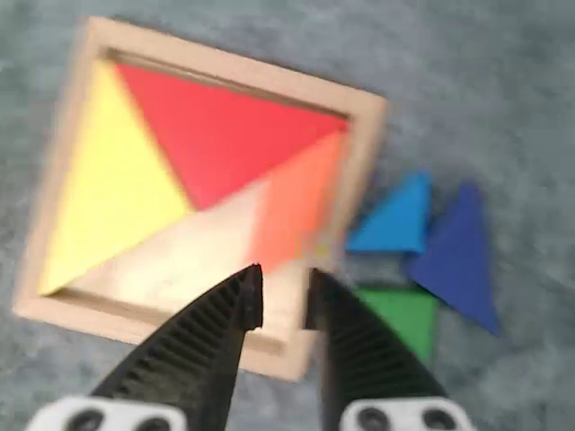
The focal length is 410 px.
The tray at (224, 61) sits sixteen centimetres from the camera.
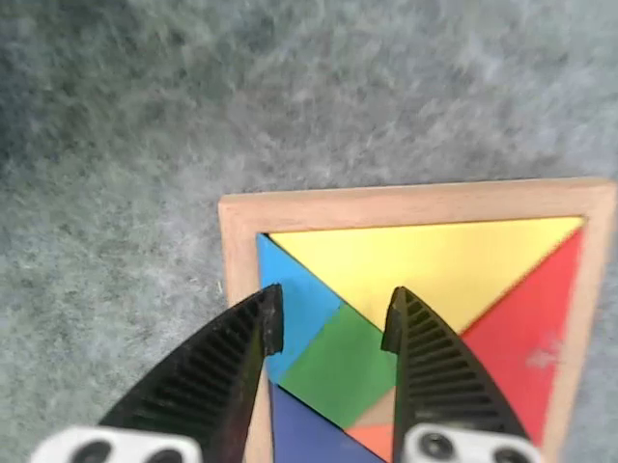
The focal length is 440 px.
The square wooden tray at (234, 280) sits thirteen centimetres from the camera.
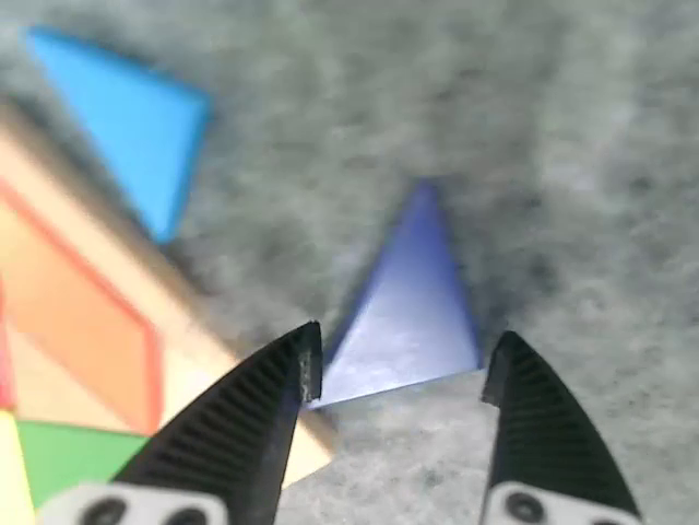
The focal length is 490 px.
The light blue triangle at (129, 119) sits ten centimetres from the camera.
